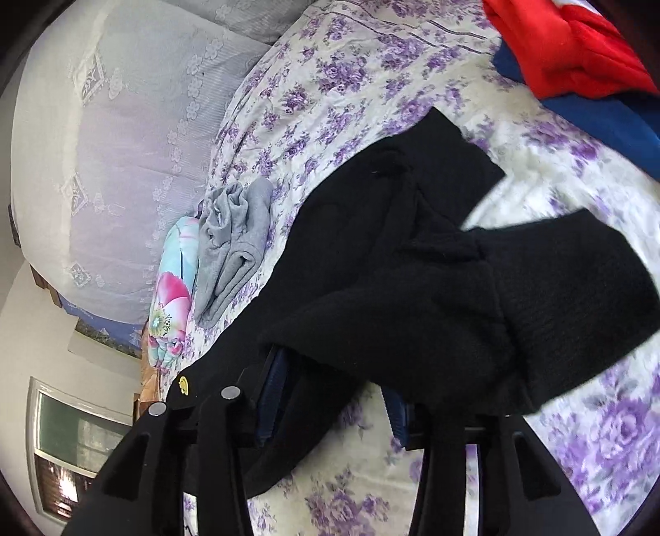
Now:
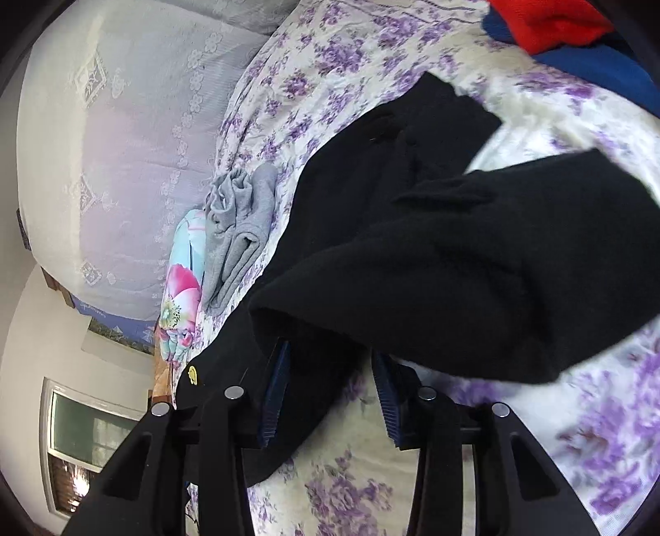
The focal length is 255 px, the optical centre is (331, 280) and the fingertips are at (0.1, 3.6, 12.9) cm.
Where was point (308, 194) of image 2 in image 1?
[308, 222]
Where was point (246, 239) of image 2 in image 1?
[241, 258]
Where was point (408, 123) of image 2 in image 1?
[413, 165]
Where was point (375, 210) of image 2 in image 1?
[376, 250]
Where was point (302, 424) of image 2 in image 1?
[300, 444]
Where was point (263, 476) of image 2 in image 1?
[261, 489]
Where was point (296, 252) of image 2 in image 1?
[296, 281]
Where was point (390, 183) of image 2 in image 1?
[393, 226]
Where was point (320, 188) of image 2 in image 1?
[322, 220]
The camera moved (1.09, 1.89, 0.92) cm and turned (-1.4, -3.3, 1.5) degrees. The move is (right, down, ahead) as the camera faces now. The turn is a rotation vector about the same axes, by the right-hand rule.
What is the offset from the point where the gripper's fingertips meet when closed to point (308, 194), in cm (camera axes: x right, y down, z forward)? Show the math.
Same point in image 1: (308, 222)
Lens distortion: too large to triangulate
Depth ≈ 18.9 cm
Right of the camera ≈ -1.8 cm
Down from the camera ≈ -6.6 cm
Offset = (right, down, depth) - fingertips = (-1.8, -6.6, 18.9) - (0.1, 3.6, 12.9) = (-1.9, -10.2, 6.0) cm
Between the fingers? no
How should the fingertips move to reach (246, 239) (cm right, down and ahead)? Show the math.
Same point in image 1: (241, 258)
Lens distortion: too large to triangulate
Depth ≈ 32.6 cm
Right of the camera ≈ -11.5 cm
Down from the camera ≈ -5.5 cm
Offset = (right, down, depth) - fingertips = (-11.5, -5.5, 32.6) - (0.1, 3.6, 12.9) = (-11.6, -9.1, 19.7) cm
Between the fingers? no
